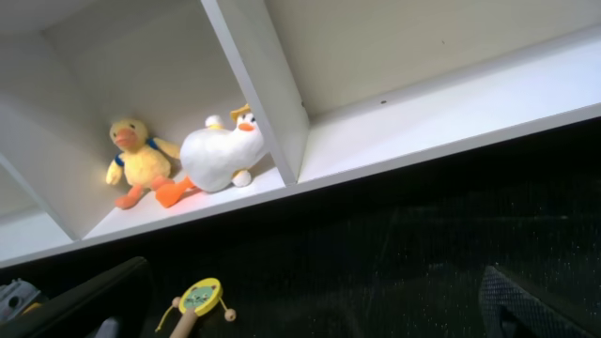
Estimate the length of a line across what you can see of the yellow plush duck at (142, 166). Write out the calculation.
Physical size: about 10.8 cm
Edges: (140, 199), (146, 126)
Apparent size = sqrt((146 - 140)^2 + (199 - 126)^2) = 73 px
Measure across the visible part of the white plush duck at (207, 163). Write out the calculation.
Physical size: about 7.5 cm
Edges: (197, 130), (217, 191)
Apparent size = sqrt((217 - 197)^2 + (191 - 130)^2) = 64 px
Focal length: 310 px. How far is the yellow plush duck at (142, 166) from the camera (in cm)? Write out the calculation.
Depth = focal length * physical size / apparent size = 310 * 10.8 / 73 = 45.9 cm
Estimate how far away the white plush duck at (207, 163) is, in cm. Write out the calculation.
Depth = focal length * physical size / apparent size = 310 * 7.5 / 64 = 36.3 cm
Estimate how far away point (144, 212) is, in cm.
40.8
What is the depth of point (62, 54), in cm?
43.6
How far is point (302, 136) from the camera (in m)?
0.400
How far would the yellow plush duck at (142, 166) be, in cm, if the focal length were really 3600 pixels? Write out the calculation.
Depth = focal length * physical size / apparent size = 3600 * 10.8 / 73 = 532.6 cm
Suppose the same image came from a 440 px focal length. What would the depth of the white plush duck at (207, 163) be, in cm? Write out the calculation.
Depth = focal length * physical size / apparent size = 440 * 7.5 / 64 = 51.6 cm
